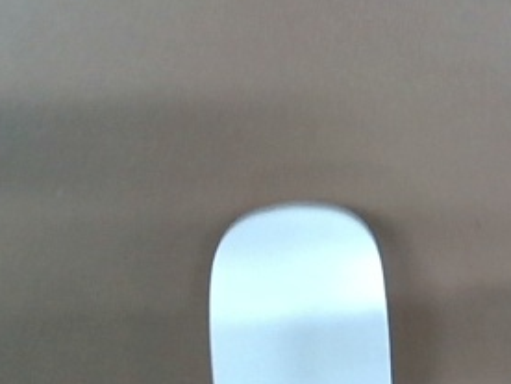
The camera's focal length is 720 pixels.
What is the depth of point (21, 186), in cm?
23.7
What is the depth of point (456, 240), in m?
0.24
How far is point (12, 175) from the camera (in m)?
0.24
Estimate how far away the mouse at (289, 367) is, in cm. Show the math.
Actual size ≈ 6.0 cm
Edge pixels: (212, 373), (391, 361)
Apparent size = sqrt((391 - 212)^2 + (373 - 361)^2) = 179 px
Depth = focal length * actual size / apparent size = 720 * 6.0 / 179 = 24.1 cm
